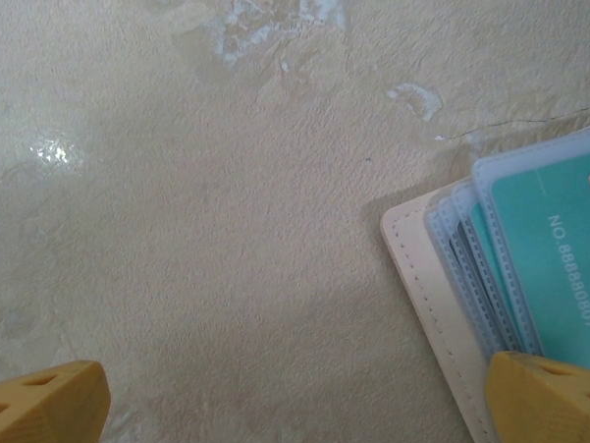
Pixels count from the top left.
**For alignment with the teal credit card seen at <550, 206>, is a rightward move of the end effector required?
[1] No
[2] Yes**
[2]

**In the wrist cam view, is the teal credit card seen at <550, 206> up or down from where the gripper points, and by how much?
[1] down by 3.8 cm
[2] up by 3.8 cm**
[2]

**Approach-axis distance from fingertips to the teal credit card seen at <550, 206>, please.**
1.6 cm

